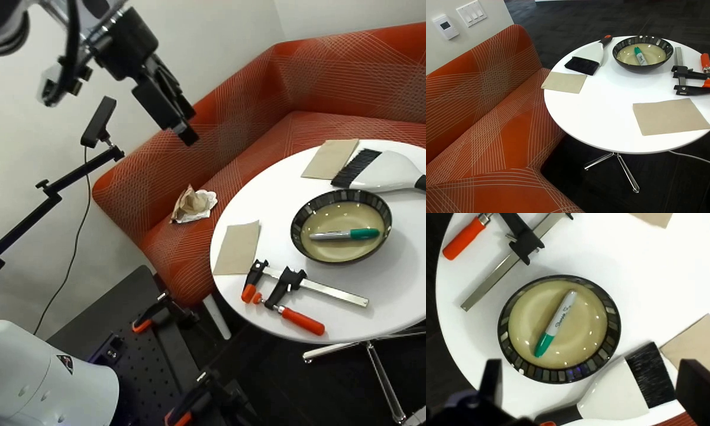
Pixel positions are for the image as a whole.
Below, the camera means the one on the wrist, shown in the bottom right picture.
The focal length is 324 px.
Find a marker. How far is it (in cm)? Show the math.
Location: (556, 322)
Edges: (536, 357), (574, 291)
Apparent size = sqrt((574 - 536)^2 + (357 - 291)^2) = 76 px
Physical size ≈ 12.8 cm
Distance = focal length * physical size / apparent size = 324 * 12.8 / 76 = 54.6 cm
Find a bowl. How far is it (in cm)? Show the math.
Location: (614, 328)
Edges: (497, 336), (620, 322)
Apparent size = sqrt((620 - 497)^2 + (336 - 322)^2) = 124 px
Physical size ≈ 19.9 cm
Distance = focal length * physical size / apparent size = 324 * 19.9 / 124 = 52.0 cm
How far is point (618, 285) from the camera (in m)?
0.552
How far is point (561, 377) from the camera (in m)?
0.558
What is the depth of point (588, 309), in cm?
55.5
